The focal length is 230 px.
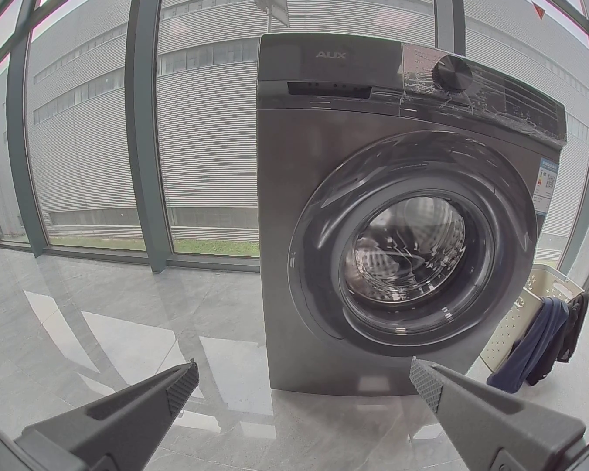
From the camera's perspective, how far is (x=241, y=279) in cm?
118.0

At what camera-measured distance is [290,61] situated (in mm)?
283

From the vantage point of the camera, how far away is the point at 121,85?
943 millimetres

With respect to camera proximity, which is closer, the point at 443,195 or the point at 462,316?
the point at 443,195

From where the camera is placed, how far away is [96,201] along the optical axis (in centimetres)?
122.4

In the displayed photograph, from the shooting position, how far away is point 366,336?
458mm

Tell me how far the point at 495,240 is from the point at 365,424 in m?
0.56

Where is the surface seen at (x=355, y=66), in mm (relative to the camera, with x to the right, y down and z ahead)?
(84, -242, 274)

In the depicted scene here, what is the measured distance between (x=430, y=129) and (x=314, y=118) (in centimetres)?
17.7

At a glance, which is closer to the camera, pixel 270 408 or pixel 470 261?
pixel 470 261

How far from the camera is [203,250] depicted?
1.31m

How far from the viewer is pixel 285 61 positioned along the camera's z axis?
11.15 inches

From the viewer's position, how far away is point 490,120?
0.27 m

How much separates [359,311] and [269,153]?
35.1 cm

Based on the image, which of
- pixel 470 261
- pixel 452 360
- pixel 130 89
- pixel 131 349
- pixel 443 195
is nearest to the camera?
pixel 443 195

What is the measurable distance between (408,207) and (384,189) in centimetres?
6.6

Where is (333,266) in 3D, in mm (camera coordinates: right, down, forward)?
(69, 55, 397)

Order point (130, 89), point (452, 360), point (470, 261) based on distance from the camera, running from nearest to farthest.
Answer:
point (470, 261) → point (452, 360) → point (130, 89)

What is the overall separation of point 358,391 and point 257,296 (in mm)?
634

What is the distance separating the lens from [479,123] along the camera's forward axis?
27.5 centimetres

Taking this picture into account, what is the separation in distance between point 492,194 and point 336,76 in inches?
12.31

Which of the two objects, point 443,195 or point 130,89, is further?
point 130,89

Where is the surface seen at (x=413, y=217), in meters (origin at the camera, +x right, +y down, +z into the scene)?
(0.208, -0.034, 0.369)
